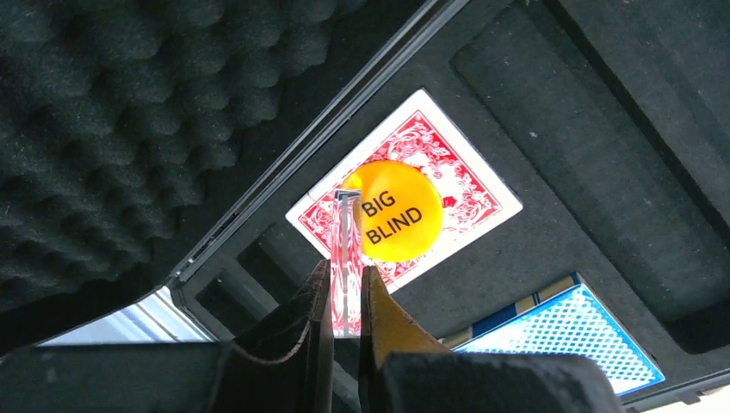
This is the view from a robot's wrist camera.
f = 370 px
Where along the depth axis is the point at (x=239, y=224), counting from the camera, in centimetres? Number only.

20.1

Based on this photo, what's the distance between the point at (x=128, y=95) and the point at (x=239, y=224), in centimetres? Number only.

9.5

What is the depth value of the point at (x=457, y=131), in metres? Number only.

0.148

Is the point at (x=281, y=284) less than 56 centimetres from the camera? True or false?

true

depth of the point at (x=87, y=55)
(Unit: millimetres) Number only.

97

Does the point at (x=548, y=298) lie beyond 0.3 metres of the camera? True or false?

false

